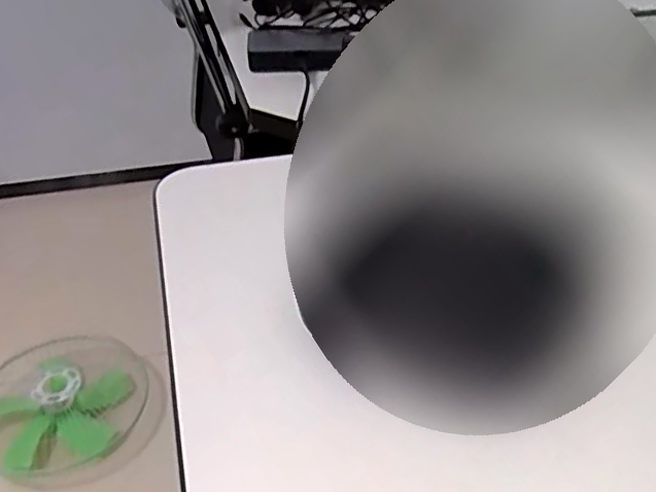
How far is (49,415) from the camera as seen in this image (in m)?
1.16

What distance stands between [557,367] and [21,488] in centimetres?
107.6

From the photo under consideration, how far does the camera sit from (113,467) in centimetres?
112.2

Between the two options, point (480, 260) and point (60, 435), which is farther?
point (60, 435)

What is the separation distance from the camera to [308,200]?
0.48 metres

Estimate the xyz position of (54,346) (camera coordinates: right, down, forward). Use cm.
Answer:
(-56.9, 20.8, 129.2)

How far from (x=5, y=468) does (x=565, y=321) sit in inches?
41.49

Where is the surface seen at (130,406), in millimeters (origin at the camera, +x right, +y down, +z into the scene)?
(-380, 308, 1195)

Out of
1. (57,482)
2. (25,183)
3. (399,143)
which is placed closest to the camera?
(399,143)

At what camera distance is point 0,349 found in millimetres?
1276

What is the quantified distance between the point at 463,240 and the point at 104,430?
3.090 feet

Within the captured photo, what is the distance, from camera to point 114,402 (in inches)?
47.76

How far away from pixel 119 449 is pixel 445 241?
90.8 cm

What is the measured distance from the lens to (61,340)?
130.4 cm

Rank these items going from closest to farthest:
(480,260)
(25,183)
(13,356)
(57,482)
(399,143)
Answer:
(480,260) → (399,143) → (57,482) → (13,356) → (25,183)

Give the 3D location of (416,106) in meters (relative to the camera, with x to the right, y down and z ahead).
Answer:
(0.074, -0.116, 0.516)

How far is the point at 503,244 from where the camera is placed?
417 millimetres

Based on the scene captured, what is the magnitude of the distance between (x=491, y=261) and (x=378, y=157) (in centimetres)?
14.1

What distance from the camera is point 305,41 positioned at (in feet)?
2.57

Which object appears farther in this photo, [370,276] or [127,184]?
[127,184]

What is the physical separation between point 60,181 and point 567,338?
1.61m

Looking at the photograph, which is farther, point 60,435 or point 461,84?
point 60,435
